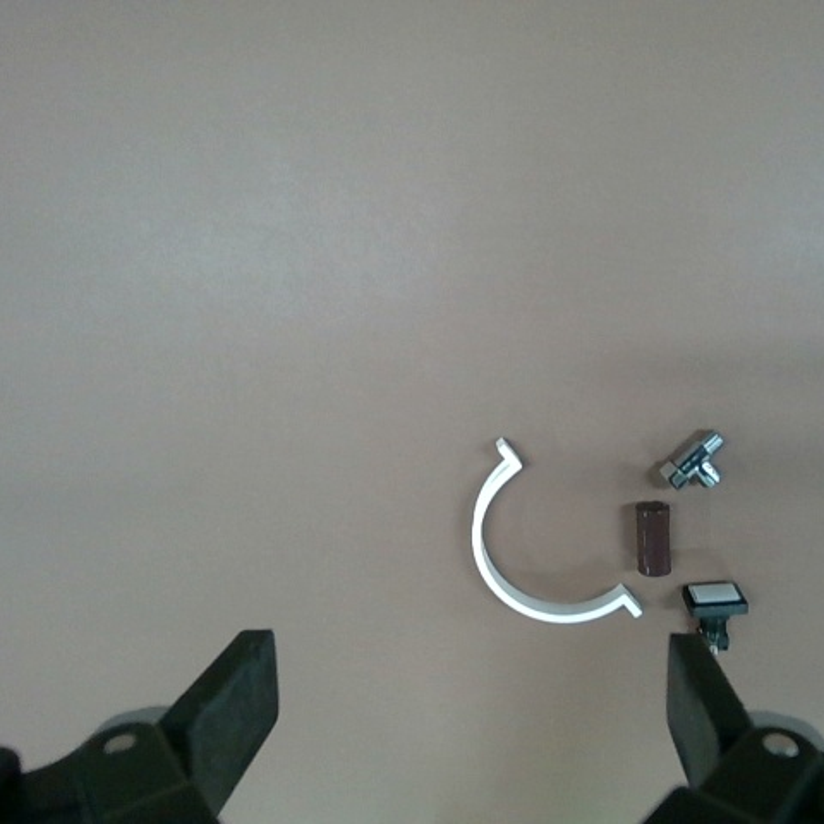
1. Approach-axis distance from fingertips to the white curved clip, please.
Roughly 42.3 centimetres.
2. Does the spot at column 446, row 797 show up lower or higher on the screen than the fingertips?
Lower.
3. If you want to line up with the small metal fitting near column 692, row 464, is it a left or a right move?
Right.
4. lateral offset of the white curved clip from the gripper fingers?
Right: 3.8 centimetres.
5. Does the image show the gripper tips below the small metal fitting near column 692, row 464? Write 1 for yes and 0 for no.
1.
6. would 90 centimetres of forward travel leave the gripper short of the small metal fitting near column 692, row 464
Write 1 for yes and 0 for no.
0
